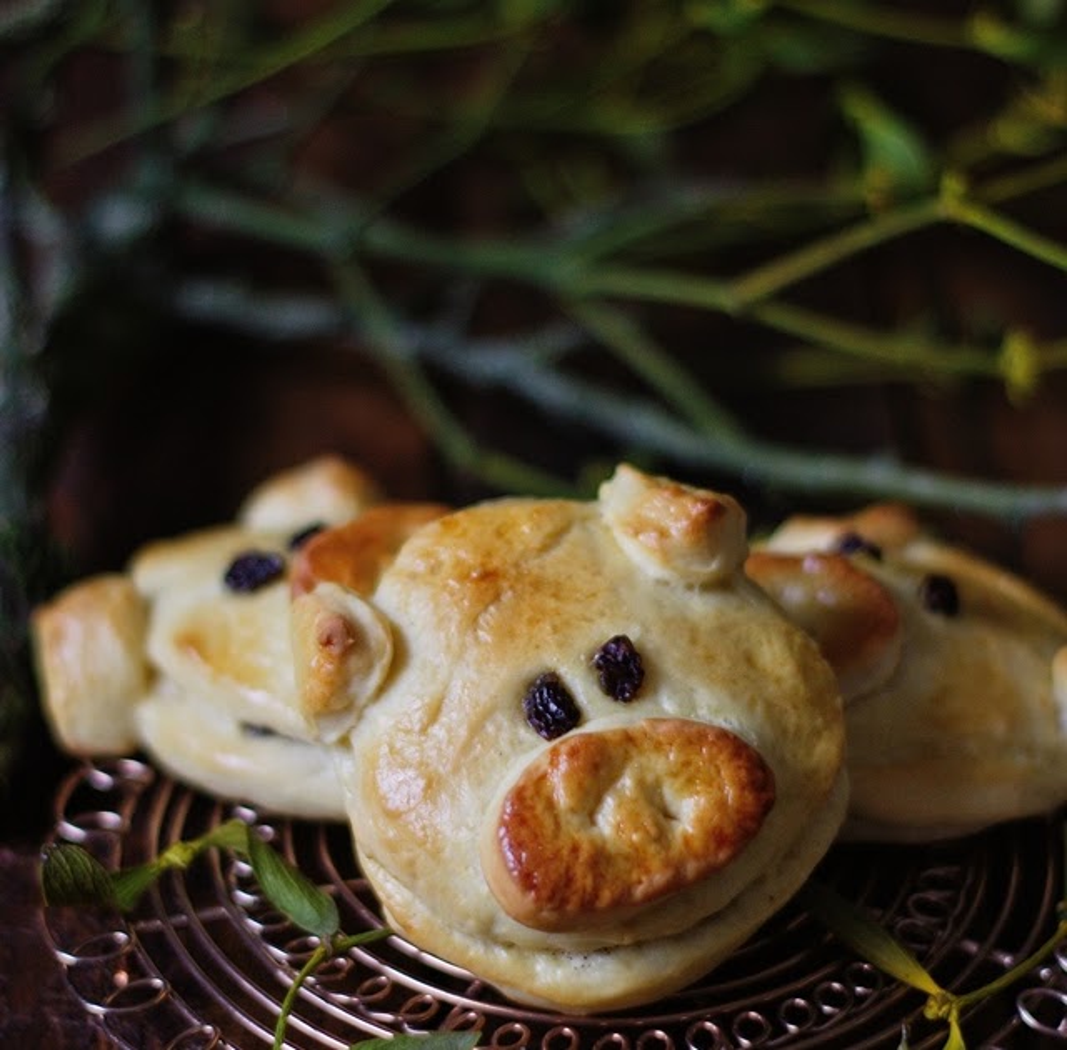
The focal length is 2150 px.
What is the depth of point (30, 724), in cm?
40.5
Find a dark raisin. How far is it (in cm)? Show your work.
Location: (619, 669)
Endpoints: (614, 637), (626, 702)
Size in the image = √((626 − 614)² + (702 − 637)²) = 66 px
True size ≈ 1.0 cm
Distance from the camera = focal length × true size / size in the image = 2150 × 1.0 / 66 = 32.6 cm
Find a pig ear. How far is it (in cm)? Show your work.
Location: (337, 655)
Endpoints: (335, 739), (337, 584)
Size in the image = √((337 − 335)² + (739 − 584)²) = 155 px
True size ≈ 2.4 cm
Distance from the camera = focal length × true size / size in the image = 2150 × 2.4 / 155 = 33.3 cm
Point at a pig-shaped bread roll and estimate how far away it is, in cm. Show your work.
Location: (584, 740)
Endpoints: (474, 510), (694, 975)
Size in the image = √((694 − 474)² + (975 − 510)²) = 514 px
True size ≈ 8.0 cm
Distance from the camera = focal length × true size / size in the image = 2150 × 8.0 / 514 = 33.5 cm
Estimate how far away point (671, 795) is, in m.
0.322
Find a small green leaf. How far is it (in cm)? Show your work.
Location: (867, 937)
Endpoints: (804, 887), (941, 994)
Size in the image = √((941 − 804)² + (994 − 887)²) = 174 px
True size ≈ 2.8 cm
Distance from the camera = focal length × true size / size in the image = 2150 × 2.8 / 174 = 34.6 cm
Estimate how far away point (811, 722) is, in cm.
33.4
